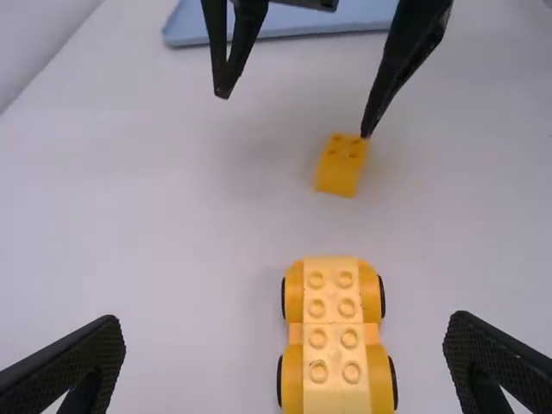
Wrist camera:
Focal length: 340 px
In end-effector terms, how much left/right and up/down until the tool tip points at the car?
Right by 2.7 cm / down by 6.4 cm
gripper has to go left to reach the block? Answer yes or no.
No
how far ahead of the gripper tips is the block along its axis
About 18.0 cm
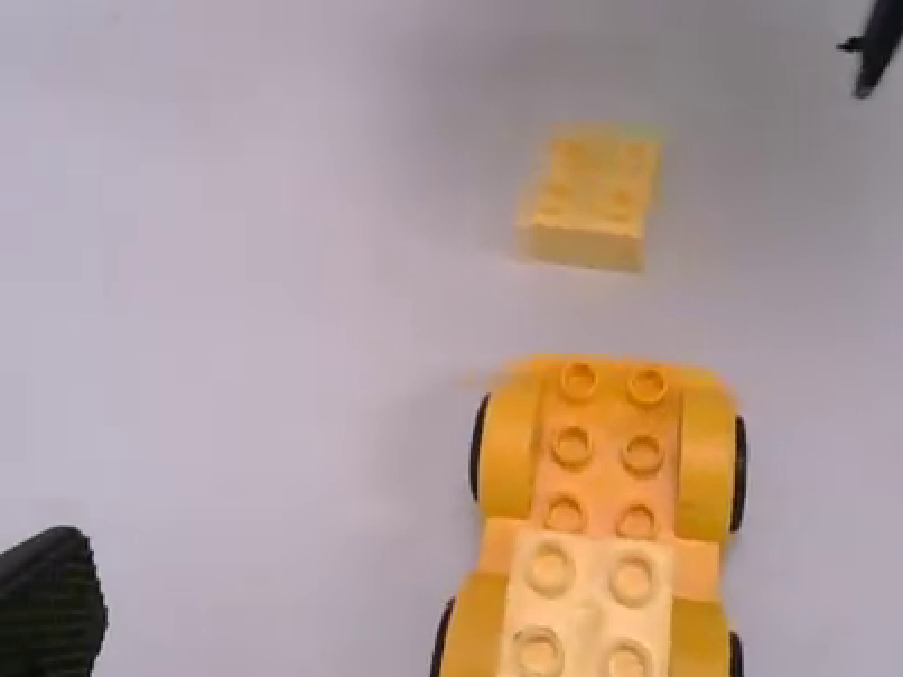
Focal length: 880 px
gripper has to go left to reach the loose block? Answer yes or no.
No
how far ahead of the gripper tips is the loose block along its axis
About 16.1 cm
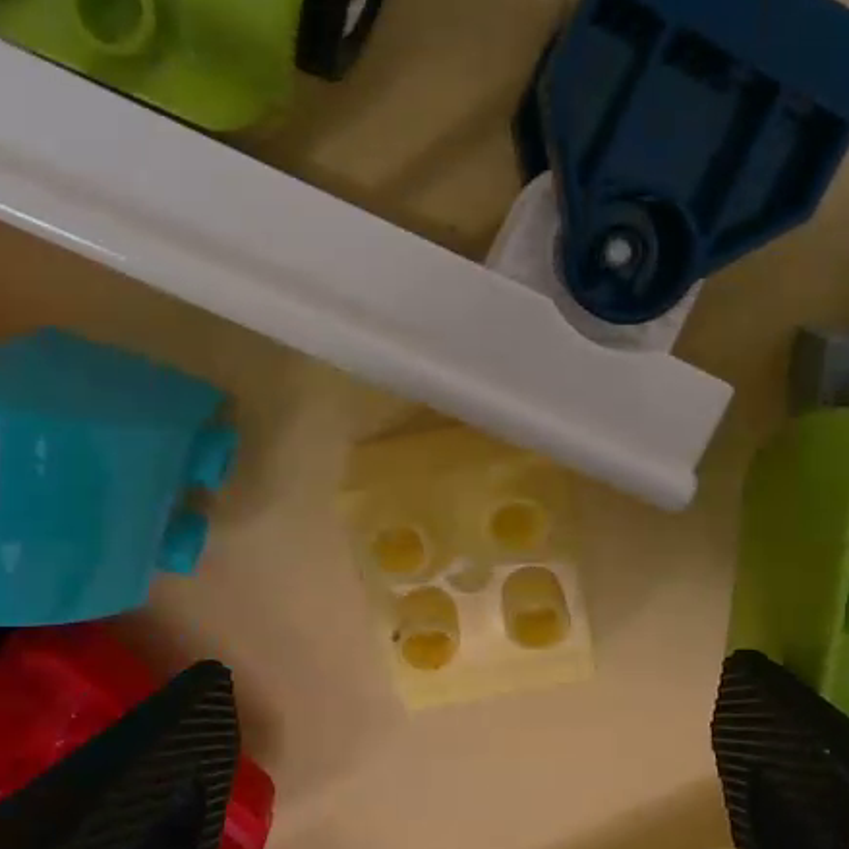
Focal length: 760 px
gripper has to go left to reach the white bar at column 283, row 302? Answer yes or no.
Yes
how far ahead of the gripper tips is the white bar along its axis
About 0.6 cm
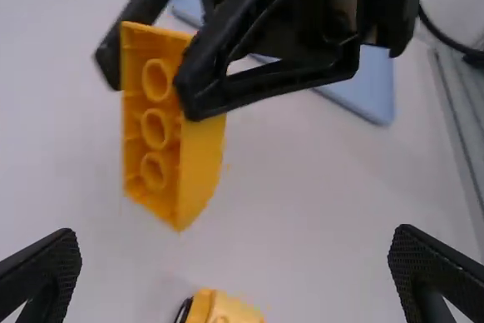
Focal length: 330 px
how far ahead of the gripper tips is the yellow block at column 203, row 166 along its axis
About 1.1 cm
